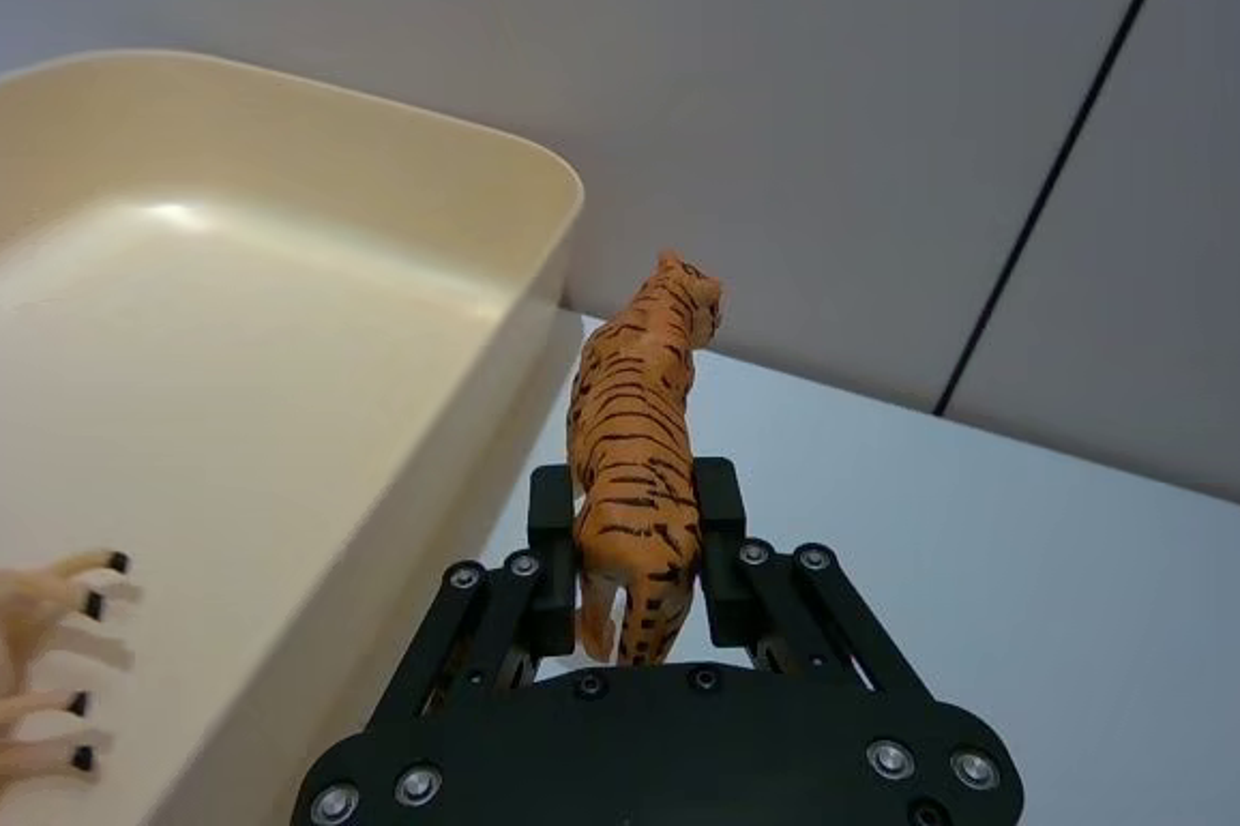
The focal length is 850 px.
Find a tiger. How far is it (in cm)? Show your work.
Position in the image: (638, 432)
Edges: (568, 451), (692, 462)
Apparent size = √((692 - 568)² + (462 - 451)²) = 124 px
Real size ≈ 2.4 cm
Depth = focal length × real size / apparent size = 850 × 2.4 / 124 = 16.5 cm
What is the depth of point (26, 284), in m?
0.359
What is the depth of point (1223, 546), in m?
0.342
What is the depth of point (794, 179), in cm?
34.6
